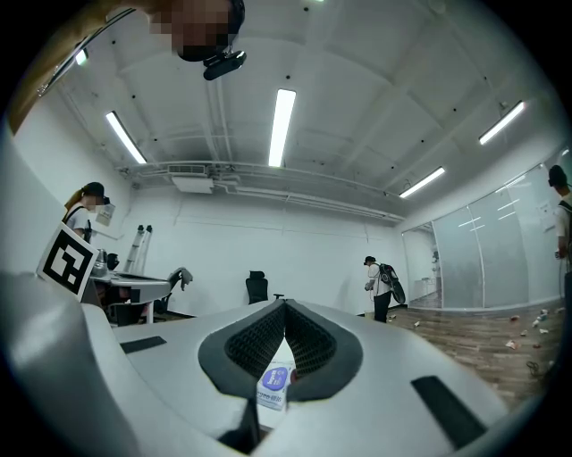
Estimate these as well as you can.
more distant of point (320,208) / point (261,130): point (320,208)
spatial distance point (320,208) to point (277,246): 1.52 m
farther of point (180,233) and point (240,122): point (180,233)
